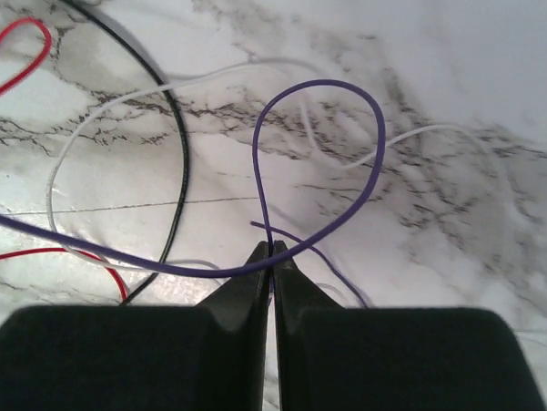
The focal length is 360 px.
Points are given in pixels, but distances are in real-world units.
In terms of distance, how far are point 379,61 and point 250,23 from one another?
5.7 centimetres

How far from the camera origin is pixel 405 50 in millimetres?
152

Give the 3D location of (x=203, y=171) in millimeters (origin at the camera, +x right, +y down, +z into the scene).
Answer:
(-32, -15, 164)

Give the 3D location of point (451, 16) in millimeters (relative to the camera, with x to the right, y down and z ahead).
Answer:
(76, -80, 149)

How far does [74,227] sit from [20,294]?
0.047 meters

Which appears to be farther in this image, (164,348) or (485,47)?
(485,47)

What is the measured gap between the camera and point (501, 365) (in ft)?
0.098

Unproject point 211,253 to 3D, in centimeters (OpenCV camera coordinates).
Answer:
(-3.0, 2.4, 17.5)

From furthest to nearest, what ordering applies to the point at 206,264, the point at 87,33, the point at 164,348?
the point at 206,264 → the point at 87,33 → the point at 164,348

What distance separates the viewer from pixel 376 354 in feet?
0.100

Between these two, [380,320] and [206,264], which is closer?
[380,320]

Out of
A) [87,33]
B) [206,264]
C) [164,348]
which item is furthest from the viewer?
[206,264]

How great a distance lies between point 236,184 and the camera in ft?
0.545

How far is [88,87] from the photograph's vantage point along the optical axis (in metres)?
0.152

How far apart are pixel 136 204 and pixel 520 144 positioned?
182mm

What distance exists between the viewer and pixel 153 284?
0.585ft

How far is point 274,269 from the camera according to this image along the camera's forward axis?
0.111 m

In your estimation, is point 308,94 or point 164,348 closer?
point 164,348

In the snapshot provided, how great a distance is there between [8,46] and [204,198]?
0.100 metres

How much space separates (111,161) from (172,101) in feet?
0.129

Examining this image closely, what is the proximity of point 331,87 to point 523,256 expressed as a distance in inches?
5.24

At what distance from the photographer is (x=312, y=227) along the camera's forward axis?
173mm

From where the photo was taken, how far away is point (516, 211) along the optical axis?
17.5cm
